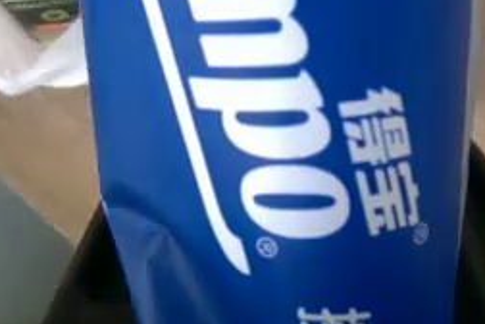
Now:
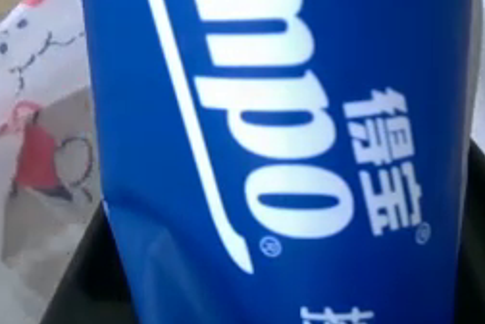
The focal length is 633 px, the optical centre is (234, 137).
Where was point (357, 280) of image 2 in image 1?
on the gripper
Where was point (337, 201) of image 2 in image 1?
moved
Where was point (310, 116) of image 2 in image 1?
moved
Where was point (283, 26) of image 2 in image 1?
moved
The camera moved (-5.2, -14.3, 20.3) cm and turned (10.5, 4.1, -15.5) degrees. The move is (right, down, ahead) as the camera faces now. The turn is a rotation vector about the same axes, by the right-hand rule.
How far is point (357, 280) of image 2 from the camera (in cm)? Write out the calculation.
Match in image 1: it moves with the camera, so can't triangulate
Depth by eye ≈ 6.1 cm
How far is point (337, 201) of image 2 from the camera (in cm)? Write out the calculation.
Match in image 1: it moved, so can't triangulate
Depth by eye ≈ 5.8 cm
